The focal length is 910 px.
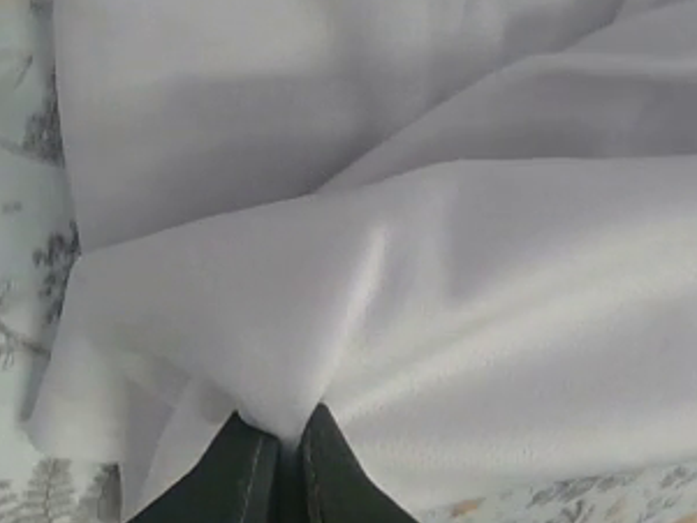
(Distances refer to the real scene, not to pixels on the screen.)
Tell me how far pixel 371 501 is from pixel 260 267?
0.203ft

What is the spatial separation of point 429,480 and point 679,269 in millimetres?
62

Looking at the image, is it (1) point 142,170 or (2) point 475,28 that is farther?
(2) point 475,28

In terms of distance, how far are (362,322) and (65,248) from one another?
0.079 m

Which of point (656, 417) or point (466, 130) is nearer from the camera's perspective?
point (656, 417)

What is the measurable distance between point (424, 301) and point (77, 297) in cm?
7.3

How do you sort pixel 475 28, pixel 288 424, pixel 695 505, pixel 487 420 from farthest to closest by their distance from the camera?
1. pixel 695 505
2. pixel 475 28
3. pixel 487 420
4. pixel 288 424

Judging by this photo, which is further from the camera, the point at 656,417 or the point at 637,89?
the point at 637,89

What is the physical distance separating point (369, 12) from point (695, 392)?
0.327ft

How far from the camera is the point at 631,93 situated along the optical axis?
9.26 inches

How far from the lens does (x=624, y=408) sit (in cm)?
17.1

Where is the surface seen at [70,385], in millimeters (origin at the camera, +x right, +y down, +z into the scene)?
(-65, 29, 207)

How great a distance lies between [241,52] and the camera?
18.2 centimetres

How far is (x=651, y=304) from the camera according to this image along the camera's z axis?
174mm

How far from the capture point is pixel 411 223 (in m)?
0.156

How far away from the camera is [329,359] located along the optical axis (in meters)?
0.142

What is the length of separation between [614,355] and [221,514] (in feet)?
0.335

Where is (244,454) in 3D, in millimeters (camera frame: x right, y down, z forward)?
(-13, 24, 111)

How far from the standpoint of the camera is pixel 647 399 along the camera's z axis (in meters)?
0.172

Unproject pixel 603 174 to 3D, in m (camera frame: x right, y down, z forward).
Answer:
(0.047, -0.016, 0.173)

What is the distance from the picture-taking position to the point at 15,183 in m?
0.178

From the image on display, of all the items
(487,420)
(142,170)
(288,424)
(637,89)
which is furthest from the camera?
(637,89)

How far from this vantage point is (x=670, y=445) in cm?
17.3
